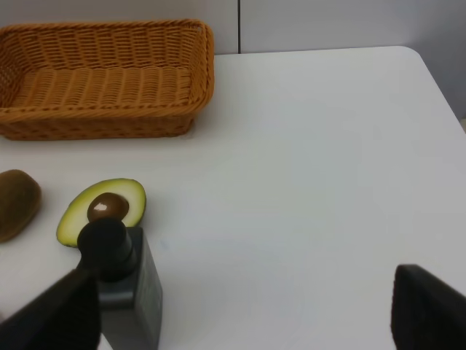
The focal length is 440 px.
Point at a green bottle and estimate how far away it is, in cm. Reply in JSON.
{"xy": [125, 288], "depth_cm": 30.2}
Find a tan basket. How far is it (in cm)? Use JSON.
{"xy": [102, 81], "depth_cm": 62.8}
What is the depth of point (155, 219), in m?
0.47
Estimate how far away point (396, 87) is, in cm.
61.4
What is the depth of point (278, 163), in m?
0.52
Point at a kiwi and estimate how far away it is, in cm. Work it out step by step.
Position in the image: (14, 204)
Opposite edges: (21, 170), (21, 232)
Size in pixels = 232 - 170 = 62 px
True size ≈ 6.5 cm
Distance = focal length × true size / size in pixels = 440 × 6.5 / 62 = 46.1 cm
